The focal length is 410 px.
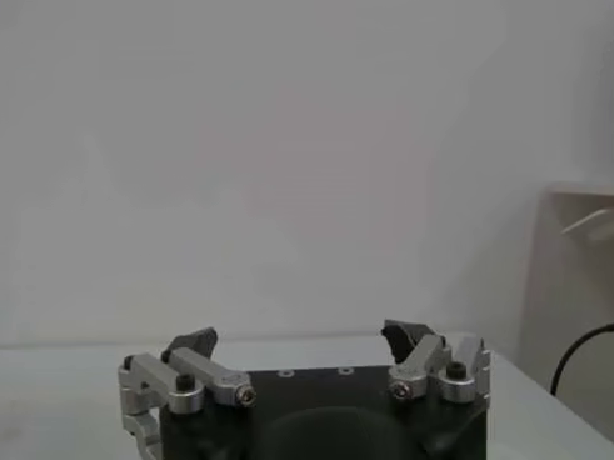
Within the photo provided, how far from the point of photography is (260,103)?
54.5 centimetres

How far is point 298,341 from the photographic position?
59.5 cm

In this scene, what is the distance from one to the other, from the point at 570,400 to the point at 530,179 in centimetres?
29.8

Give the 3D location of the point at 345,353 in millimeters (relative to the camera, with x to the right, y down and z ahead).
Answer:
(51, 165, 553)

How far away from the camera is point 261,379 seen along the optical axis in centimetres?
15.9

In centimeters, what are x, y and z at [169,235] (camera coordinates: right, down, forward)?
(-19.4, 0.8, 56.6)

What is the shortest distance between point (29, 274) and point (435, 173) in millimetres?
590

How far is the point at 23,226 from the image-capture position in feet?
1.795

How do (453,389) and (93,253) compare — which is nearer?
(453,389)

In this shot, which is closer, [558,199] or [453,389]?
[453,389]

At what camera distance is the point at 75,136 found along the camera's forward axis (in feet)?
1.752

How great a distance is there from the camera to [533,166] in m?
0.584

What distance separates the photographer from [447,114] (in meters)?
0.565

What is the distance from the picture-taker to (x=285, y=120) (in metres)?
0.551

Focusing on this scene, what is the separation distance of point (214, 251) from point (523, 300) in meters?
0.450

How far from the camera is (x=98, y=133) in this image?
21.08 inches

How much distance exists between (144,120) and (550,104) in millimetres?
544

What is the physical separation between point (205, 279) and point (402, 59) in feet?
1.308

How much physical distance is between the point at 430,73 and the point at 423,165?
0.394ft

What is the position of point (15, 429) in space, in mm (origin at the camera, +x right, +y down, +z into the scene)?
(-287, 196, 379)
